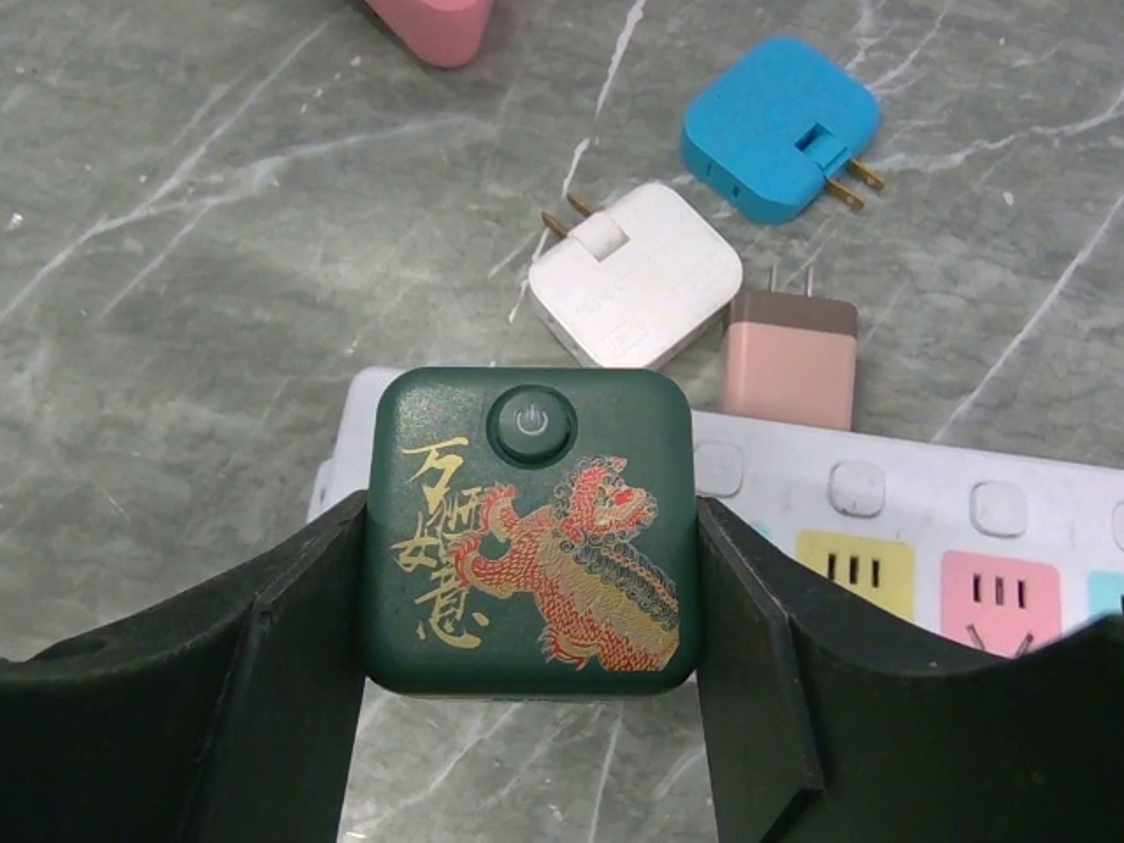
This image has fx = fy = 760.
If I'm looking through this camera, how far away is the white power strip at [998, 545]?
Maybe 22.0 cm.
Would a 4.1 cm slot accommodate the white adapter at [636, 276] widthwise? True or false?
False.
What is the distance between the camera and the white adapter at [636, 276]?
26.2 cm or so.
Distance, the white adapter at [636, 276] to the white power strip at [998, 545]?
I get 13.9 cm.
